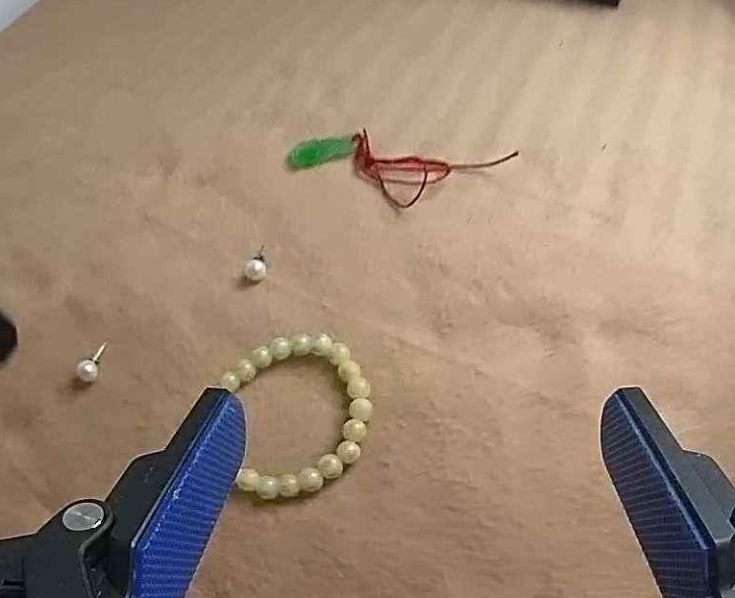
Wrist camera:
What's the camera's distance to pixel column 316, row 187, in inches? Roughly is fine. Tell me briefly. In camera coordinates, pixel column 316, row 187 has a depth of 10 in.
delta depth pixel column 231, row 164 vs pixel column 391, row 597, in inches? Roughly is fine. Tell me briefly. The range offset of pixel column 231, row 164 beyond pixel column 391, row 597 is 4 in.
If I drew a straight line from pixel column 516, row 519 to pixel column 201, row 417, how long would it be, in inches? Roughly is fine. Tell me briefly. The distance from pixel column 516, row 519 to pixel column 201, row 417 is 4 in.
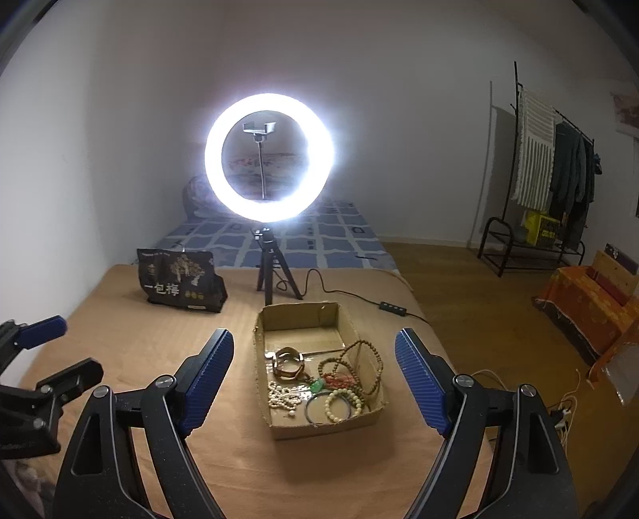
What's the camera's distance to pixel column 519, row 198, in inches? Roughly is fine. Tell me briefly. In camera coordinates, pixel column 519, row 198 has a depth of 51 in.
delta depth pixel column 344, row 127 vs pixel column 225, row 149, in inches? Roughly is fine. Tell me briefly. The range offset of pixel column 344, row 127 beyond pixel column 225, row 149 is 41 in.
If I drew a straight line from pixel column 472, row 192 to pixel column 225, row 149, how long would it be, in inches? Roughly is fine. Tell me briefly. The distance from pixel column 472, row 192 to pixel column 225, row 149 is 79 in.
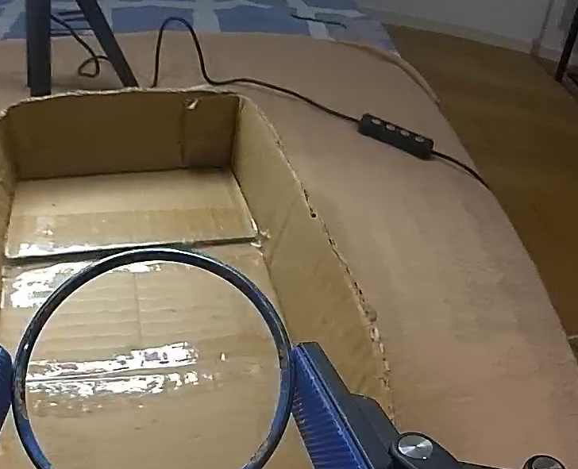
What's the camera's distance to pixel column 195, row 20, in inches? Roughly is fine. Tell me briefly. In camera coordinates, pixel column 195, row 20 has a depth of 24 in.
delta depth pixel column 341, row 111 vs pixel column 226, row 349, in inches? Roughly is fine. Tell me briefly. The range offset of pixel column 341, row 111 beyond pixel column 226, row 349 is 8 in.
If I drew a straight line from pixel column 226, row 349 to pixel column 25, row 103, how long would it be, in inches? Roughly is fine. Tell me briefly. The distance from pixel column 226, row 349 to pixel column 25, row 103 is 8 in.
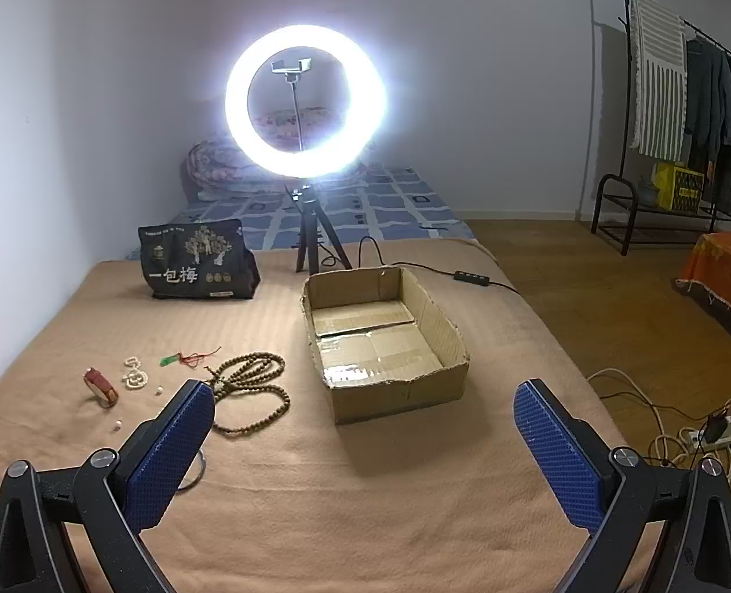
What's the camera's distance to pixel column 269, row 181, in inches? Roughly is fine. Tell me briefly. In camera coordinates, pixel column 269, row 181 has a depth of 52 in.
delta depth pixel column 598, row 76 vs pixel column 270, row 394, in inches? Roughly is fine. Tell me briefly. The range offset of pixel column 598, row 76 beyond pixel column 270, row 394 is 42 in.
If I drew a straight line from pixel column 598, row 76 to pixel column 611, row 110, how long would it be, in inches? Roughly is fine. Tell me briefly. The distance from pixel column 598, row 76 to pixel column 611, row 110 is 9 in.
